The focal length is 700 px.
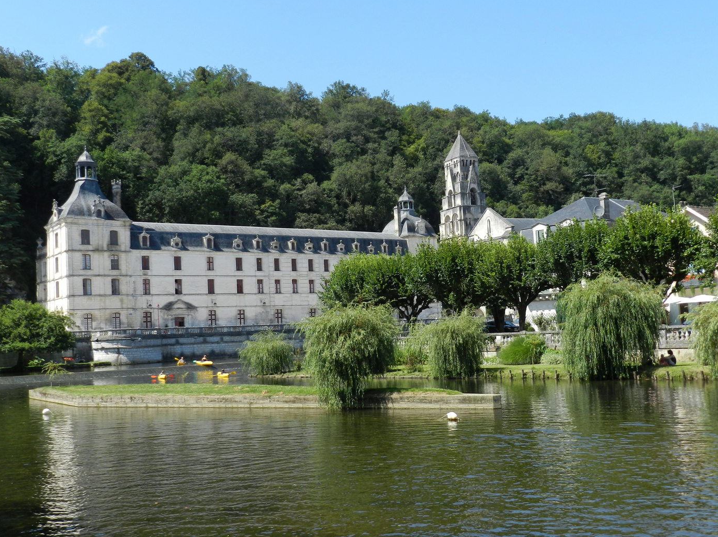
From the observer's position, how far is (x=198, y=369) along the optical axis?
52811 millimetres

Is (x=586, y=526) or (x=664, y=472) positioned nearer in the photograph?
(x=586, y=526)

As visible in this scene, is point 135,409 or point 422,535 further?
point 135,409

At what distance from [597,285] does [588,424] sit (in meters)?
12.5

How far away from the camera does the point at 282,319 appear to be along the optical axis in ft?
260

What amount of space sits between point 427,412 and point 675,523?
502 inches

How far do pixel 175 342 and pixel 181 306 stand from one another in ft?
34.3

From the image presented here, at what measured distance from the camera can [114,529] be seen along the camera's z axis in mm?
12644

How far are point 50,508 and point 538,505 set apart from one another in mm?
9612

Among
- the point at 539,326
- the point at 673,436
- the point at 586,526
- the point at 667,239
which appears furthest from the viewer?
the point at 539,326

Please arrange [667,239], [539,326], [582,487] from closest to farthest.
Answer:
[582,487]
[667,239]
[539,326]

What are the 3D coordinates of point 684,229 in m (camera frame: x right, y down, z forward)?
(18.82, -2.23, 40.28)

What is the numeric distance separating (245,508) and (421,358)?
84.9 feet

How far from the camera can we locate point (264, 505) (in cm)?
1368

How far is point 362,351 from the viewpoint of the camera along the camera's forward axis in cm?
2484

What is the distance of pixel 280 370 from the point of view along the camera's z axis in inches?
1671

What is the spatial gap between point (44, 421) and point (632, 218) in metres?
33.0

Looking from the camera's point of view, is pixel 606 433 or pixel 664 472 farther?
pixel 606 433

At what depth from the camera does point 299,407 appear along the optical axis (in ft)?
87.0

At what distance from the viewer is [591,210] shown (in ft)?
214

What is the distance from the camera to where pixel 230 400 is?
92.0 ft

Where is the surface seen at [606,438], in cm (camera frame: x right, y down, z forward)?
(648, 446, 1831)

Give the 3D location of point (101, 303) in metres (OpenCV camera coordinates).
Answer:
(-24.95, 3.35, 68.07)
